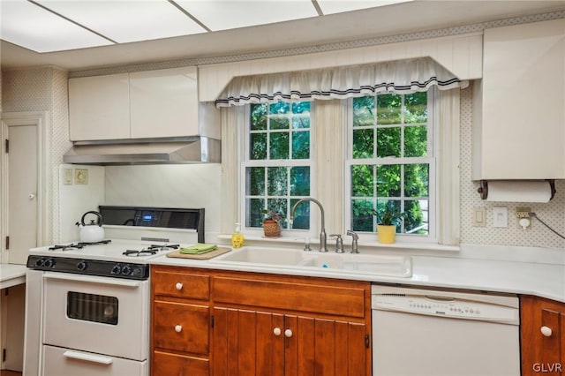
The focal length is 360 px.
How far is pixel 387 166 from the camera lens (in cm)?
259

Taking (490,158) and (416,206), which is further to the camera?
(416,206)

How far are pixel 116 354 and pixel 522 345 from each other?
2.27m

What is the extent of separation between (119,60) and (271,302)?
2166 millimetres

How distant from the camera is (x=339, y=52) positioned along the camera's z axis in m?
2.41

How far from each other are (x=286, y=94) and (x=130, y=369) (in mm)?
2096

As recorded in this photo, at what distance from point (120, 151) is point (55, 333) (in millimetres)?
1347

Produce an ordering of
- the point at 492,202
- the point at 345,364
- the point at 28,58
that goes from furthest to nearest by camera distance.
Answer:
1. the point at 28,58
2. the point at 492,202
3. the point at 345,364

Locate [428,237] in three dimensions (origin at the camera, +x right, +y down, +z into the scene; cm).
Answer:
(100, 34, 247)

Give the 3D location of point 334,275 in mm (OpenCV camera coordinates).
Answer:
(276, 469, 1924)

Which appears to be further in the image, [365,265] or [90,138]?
[90,138]

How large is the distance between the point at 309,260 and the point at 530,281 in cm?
122

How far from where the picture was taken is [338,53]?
7.91 ft

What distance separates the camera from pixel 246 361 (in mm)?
2080

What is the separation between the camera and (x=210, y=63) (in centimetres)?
271

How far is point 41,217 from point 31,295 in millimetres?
601

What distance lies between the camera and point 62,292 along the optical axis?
243 cm

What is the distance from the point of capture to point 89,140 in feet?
9.60

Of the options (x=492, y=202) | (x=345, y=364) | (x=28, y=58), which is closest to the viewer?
(x=345, y=364)

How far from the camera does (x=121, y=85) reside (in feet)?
9.23

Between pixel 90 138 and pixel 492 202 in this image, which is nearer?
pixel 492 202

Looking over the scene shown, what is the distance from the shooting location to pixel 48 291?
2.47 metres

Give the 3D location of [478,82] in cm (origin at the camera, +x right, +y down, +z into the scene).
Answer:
(119, -64, 219)
